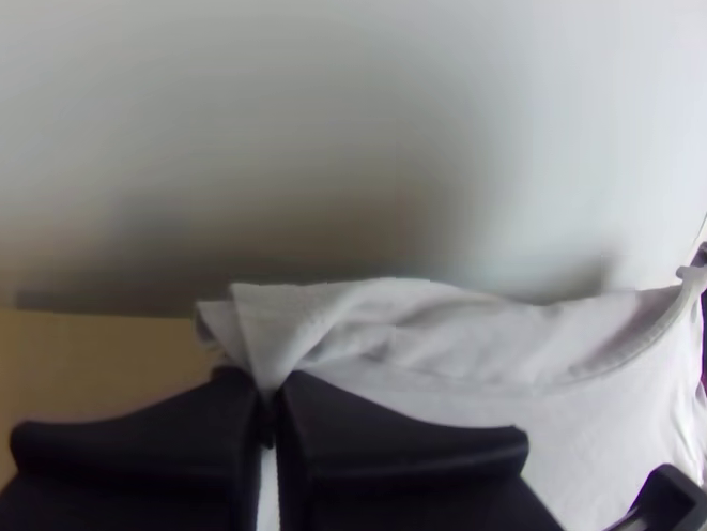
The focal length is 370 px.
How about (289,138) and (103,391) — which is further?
(289,138)

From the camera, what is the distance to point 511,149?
40.9 centimetres

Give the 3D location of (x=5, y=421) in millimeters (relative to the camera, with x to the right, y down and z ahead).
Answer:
(-242, 116, 158)

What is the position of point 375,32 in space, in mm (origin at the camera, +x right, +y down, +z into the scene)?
(33, -213, 294)

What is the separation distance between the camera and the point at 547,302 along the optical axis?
0.623 metres

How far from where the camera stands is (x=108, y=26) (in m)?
0.218

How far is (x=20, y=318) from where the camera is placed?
234 mm

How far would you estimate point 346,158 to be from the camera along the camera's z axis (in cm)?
36.6

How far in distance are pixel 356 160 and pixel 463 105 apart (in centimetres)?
13.5

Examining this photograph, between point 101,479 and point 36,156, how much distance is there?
0.391 m

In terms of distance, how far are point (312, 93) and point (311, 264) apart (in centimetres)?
19.8

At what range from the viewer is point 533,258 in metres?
0.538

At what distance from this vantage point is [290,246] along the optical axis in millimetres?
409

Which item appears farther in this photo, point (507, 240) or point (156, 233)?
point (507, 240)

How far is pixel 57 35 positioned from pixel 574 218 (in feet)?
2.293

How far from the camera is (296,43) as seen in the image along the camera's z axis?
28.3cm

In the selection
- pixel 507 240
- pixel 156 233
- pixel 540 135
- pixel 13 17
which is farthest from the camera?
pixel 507 240

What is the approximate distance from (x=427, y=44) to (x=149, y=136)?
28.4 cm

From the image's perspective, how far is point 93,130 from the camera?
0.884 ft

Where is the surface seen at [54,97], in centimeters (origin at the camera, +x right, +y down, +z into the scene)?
(-26.8, -16.6, 23.5)

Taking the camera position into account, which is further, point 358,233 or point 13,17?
point 358,233

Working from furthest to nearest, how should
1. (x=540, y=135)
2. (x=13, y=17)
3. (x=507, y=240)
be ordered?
(x=507, y=240) > (x=540, y=135) > (x=13, y=17)

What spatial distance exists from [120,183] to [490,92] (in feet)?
1.328
